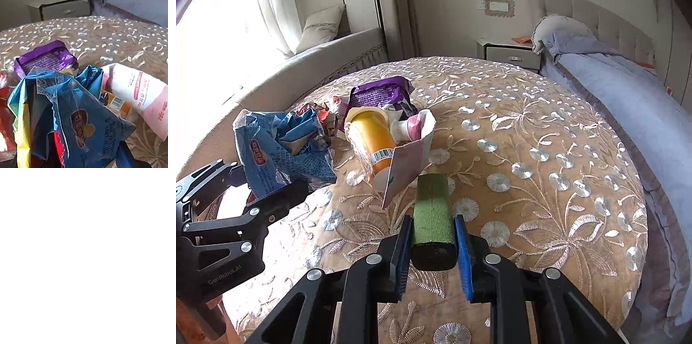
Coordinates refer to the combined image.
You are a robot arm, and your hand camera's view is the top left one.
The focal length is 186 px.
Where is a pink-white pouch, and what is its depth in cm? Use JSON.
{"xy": [143, 95], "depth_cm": 19.1}
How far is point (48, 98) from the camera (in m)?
0.080
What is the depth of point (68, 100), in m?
0.084
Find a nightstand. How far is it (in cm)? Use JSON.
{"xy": [59, 7], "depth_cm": 143.4}
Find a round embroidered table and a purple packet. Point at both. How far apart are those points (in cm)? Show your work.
Round embroidered table: at (162, 56), depth ≈ 33.6 cm
Purple packet: at (41, 61), depth ≈ 25.1 cm
Difference in the image plane ≈ 22.7 cm
Depth difference = 33.6 − 25.1 = 8.5 cm
Distance = √(difference in the image plane² + depth difference²) = √(22.7² + 8.5²) = 24.2 cm
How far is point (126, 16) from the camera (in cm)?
121.7
